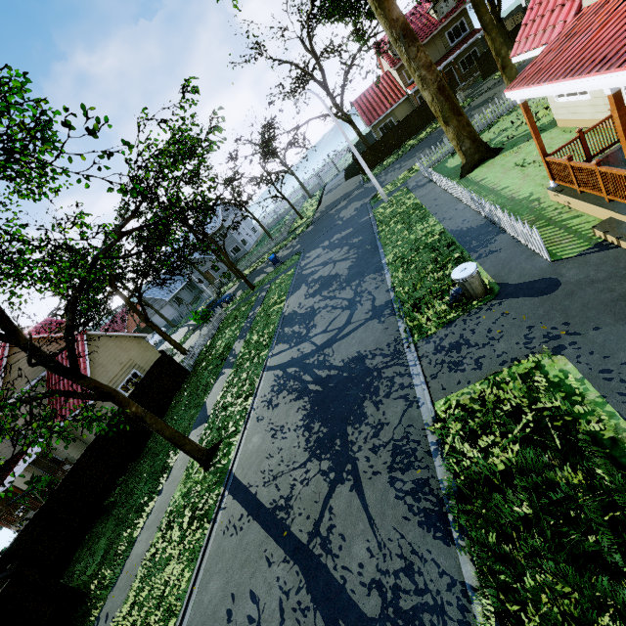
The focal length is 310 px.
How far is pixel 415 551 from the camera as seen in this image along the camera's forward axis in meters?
5.25

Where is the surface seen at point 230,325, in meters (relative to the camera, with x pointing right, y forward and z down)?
(-6.42, 24.31, 0.95)

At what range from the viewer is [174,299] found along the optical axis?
1971 inches

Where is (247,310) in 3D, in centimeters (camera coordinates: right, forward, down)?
(-511, 2459, -19)

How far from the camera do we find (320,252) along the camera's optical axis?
77.4 ft

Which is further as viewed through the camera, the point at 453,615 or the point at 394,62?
the point at 394,62

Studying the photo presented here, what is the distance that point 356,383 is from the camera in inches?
373

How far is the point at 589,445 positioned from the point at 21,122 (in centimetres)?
1020

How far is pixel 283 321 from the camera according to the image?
17.9m

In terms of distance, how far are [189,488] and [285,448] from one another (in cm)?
446

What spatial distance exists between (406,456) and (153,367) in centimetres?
1754

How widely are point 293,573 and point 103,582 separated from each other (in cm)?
832

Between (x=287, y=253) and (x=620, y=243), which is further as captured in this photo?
(x=287, y=253)

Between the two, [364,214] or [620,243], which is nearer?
[620,243]

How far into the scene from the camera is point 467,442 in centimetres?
600

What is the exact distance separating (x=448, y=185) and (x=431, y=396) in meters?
11.1

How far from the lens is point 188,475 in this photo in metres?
11.8

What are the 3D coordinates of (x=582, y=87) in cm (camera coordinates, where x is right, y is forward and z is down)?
(496, 577, -415)

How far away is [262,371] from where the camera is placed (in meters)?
14.6

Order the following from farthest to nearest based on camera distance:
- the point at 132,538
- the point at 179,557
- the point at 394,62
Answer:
the point at 394,62, the point at 132,538, the point at 179,557

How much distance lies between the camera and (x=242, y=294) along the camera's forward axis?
102ft

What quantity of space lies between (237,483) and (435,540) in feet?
21.3

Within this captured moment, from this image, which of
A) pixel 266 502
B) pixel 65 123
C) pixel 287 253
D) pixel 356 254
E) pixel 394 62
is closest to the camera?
pixel 65 123
